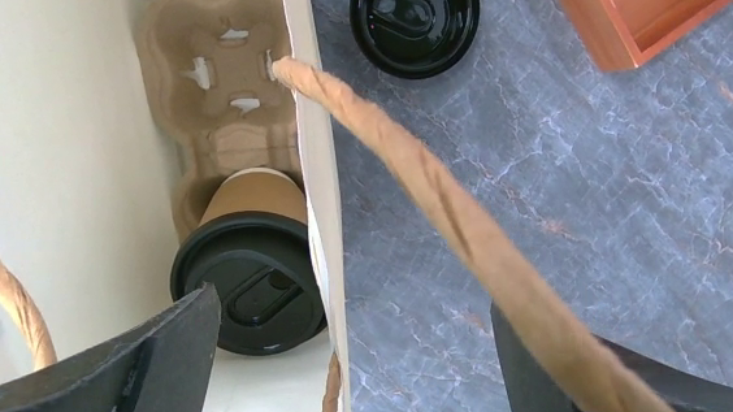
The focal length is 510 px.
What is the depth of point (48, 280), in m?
0.20
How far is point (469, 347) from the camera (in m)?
0.43
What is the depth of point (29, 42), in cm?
20.4
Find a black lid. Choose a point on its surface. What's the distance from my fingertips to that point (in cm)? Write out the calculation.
Where the fingertips would meet: pixel (354, 301), depth ~ 14.9 cm
Black lid: pixel (413, 1), depth ~ 35.7 cm
Ahead = object depth - fingertip depth = 35.7 - 14.9 = 20.8 cm
Right of the fingertips ~ 3.9 cm
Down from the fingertips ~ -18.1 cm
Total distance = sqrt(ahead**2 + right**2 + down**2) = sqrt(20.8**2 + 3.9**2 + (-18.1)**2) = 27.8 cm
